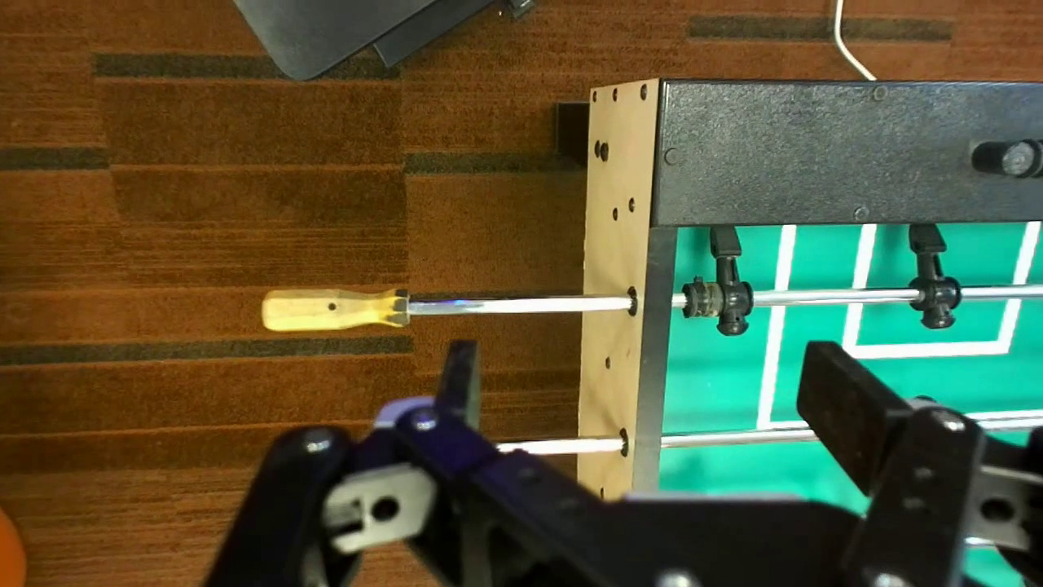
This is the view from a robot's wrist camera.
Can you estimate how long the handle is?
13.0cm.
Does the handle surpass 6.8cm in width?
No.
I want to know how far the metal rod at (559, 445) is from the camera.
60.5cm.
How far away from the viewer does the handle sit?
54.6cm.
